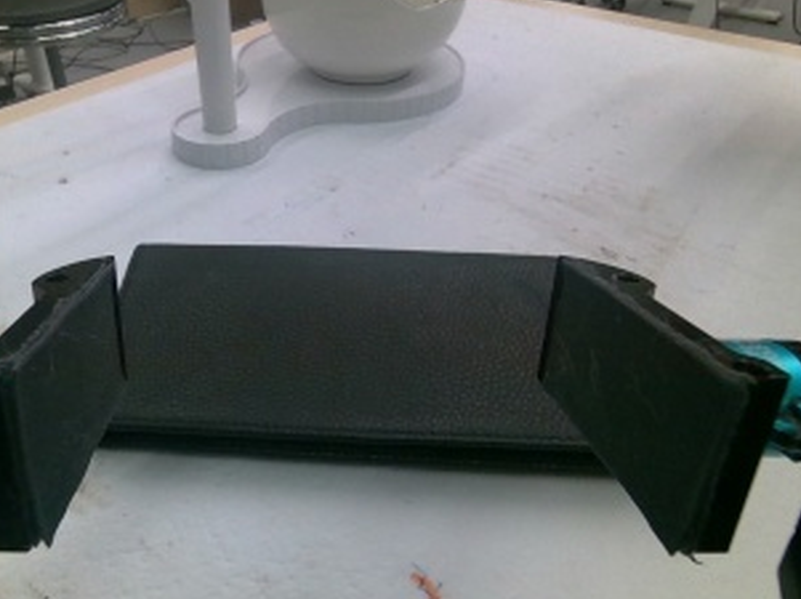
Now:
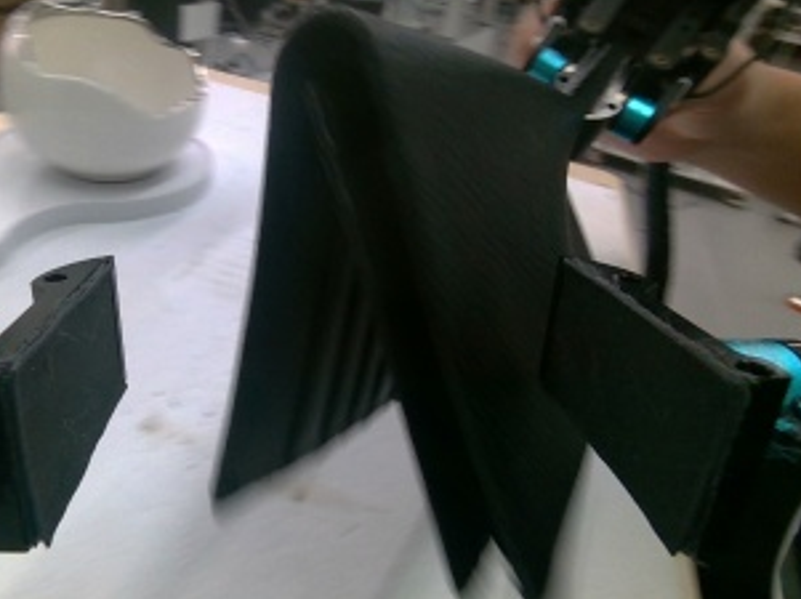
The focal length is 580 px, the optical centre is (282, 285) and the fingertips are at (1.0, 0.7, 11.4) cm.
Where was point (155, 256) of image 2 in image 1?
[408, 156]
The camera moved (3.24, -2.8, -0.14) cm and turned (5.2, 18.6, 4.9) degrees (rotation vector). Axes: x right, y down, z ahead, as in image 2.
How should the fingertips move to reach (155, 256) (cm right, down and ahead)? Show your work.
Same point in image 1: (408, 156)
Lens distortion: small
With the camera's turn undone = (408, 156) rotated by (-5.2, -18.6, -4.9) degrees = (208, 210)
Disparity in x = 208 − 155 = 53 px
Pixels from centre = 208 − 282 = -74 px
Depth = (focal length × move right − pixels from centre × move ahead) / disparity = (580 × 3.24 − (-74) × (-0.14)) / 53 = (1879.2 − 10.36) / 53 = 1868.84 / 53 = 35.3 cm
Right of the camera = (x − centre x) × depth / focal length = (155 − 282) × 35.3 / 580 = -7.7 cm
Down from the camera = (y − centre y) × depth / focal length = (256 − 285) × 35.3 / 580 = -1.8 cm
Offset = (right, down, depth) − fingertips = (-7.7, -1.8, 35.3) − (1.0, 0.7, 11.4) = (-8.7, -2.5, 23.9) cm
Between the fingers? no
